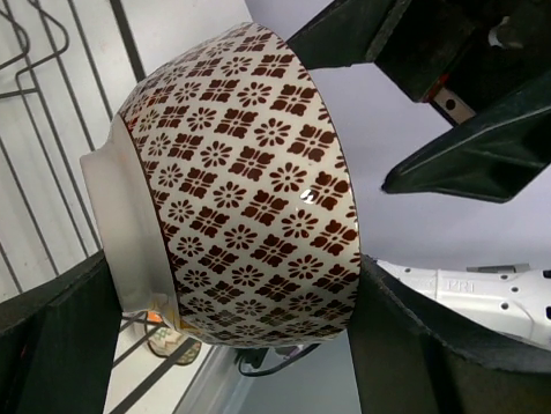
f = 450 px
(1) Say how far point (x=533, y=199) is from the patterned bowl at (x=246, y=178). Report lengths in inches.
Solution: 29.1 in
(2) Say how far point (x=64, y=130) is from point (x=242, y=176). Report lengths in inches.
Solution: 13.1 in
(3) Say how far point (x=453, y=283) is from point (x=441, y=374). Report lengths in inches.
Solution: 18.5 in
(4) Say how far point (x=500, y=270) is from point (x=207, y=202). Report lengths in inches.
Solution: 31.6 in
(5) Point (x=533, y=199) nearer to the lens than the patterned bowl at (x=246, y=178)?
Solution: no
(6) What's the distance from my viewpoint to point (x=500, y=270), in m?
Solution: 0.792 m
